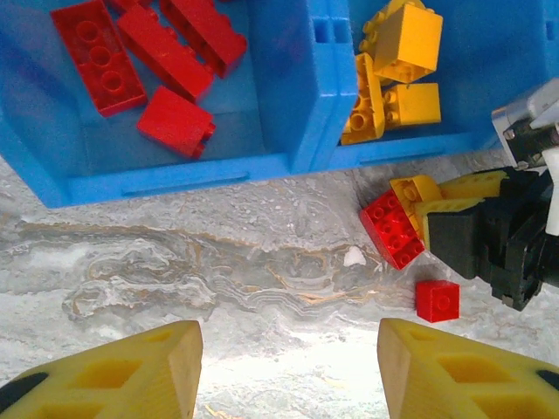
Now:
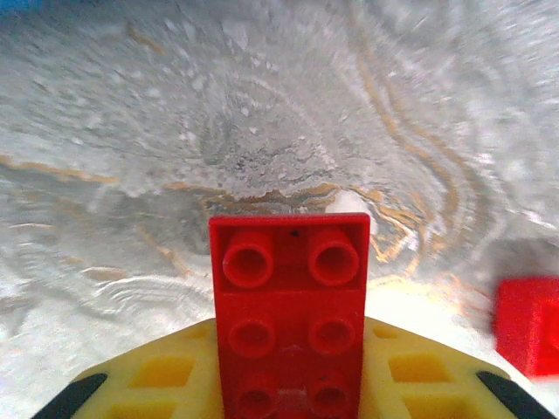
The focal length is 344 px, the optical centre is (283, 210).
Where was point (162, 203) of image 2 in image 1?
[278, 254]
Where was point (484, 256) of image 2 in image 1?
[409, 273]
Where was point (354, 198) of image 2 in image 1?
[356, 249]
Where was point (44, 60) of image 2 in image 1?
[235, 194]
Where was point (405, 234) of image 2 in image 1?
[377, 264]
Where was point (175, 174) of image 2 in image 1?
[284, 241]
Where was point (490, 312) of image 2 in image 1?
[413, 299]
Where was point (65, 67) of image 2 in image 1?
[243, 197]
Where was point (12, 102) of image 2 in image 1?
[220, 211]
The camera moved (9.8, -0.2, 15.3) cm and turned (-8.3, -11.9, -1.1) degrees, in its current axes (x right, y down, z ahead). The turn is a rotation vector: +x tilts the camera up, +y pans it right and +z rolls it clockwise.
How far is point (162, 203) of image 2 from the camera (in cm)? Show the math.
In image 1: (278, 254)
Lens distortion: small
Without the rotation = (278, 254) rotated by (8.3, 11.9, 1.1) degrees = (350, 205)
Disparity in x = 350 - 162 = 188 px
Pixels from centre = 350 - 283 = 67 px
Depth = (focal length * move right - pixels from centre * move ahead) / disparity = (344 * 9.8 - 67 * 15.3) / 188 = (3371.2 - 1025.1) / 188 = 2346.1 / 188 = 12.5 cm
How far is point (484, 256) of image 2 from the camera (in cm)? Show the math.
In image 1: (409, 273)
Lens distortion: small
Without the rotation = (409, 273) rotated by (8.3, 11.9, 1.1) degrees = (494, 230)
Disparity in y = 230 - 256 = -26 px
Pixels from centre = 230 - 210 = 20 px
Depth = (focal length * move down - pixels from centre * move ahead) / disparity = (344 * (-0.2) - 20 * 15.3) / (-26) = (-68.8 - 306) / (-26) = -374.8 / (-26) = 14.4 cm
